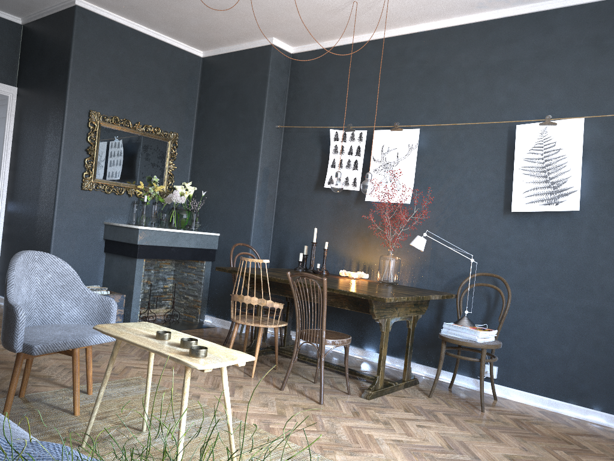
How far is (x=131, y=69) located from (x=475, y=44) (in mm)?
3344

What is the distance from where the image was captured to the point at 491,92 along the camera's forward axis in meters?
4.25

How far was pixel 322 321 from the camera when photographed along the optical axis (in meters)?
3.41

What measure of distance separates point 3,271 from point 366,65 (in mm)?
4256

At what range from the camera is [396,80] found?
15.8 ft

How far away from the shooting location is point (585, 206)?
12.4 feet

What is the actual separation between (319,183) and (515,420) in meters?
2.79

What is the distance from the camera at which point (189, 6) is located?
4.81 m

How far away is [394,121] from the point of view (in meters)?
4.79

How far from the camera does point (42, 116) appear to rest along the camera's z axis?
5220 mm

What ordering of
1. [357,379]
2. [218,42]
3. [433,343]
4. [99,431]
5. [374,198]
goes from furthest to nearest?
[218,42]
[374,198]
[433,343]
[357,379]
[99,431]

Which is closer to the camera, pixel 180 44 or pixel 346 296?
pixel 346 296

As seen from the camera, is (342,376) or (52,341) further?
(342,376)

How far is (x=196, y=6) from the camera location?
479 centimetres

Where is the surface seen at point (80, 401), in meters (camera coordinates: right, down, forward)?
(-1.26, 0.90, 2.96)

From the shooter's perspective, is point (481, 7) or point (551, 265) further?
point (481, 7)

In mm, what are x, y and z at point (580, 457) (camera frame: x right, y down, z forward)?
(1511, 1209, 2942)

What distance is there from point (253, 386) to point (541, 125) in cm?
279

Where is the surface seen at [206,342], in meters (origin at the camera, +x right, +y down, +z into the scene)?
(-0.44, 0.45, 2.33)

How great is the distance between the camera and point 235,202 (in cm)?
559

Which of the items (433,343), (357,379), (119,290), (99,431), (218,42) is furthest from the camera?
(218,42)

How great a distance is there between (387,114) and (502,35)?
1.15m

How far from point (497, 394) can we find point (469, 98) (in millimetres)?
2353
